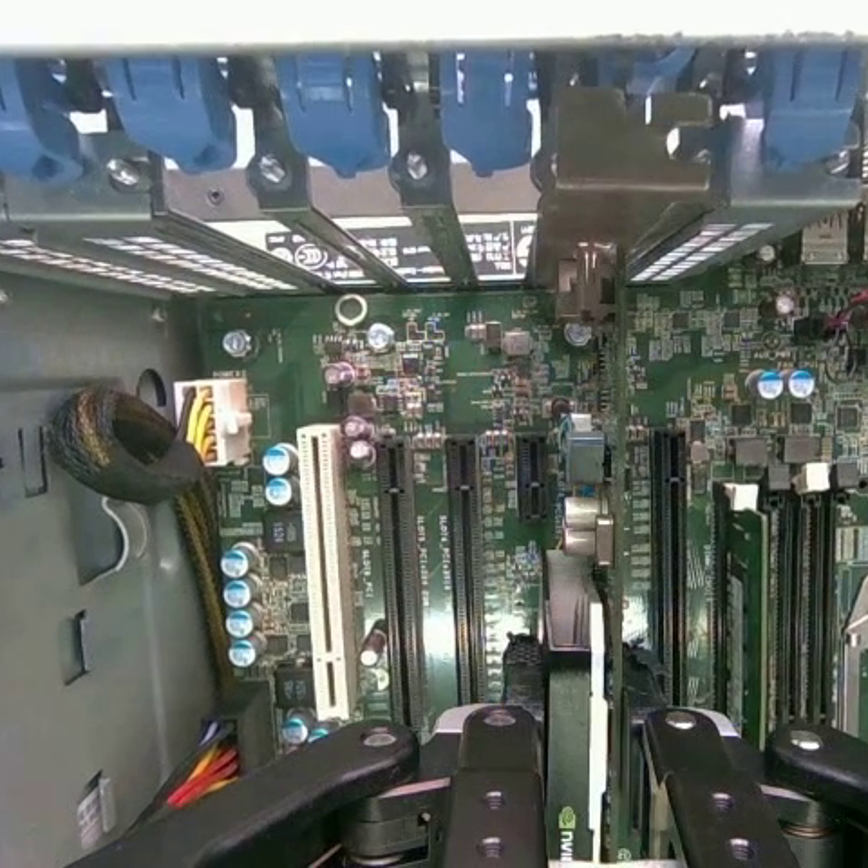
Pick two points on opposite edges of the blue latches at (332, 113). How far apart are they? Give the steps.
Real size ≈ 1.2 cm
Edge pixels: (287, 122), (380, 105)
Size in the image = √((380 - 287)² + (122 - 105)²) = 95 px
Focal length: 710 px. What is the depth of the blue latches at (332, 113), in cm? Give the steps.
Distance = focal length × real size / size in the image = 710 × 1.2 / 95 = 9.0 cm
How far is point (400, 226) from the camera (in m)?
0.119
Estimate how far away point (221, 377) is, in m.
0.209
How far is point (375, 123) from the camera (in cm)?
9.0
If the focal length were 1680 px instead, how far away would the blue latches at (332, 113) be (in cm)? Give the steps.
Distance = focal length × real size / size in the image = 1680 × 1.2 / 95 = 21.2 cm
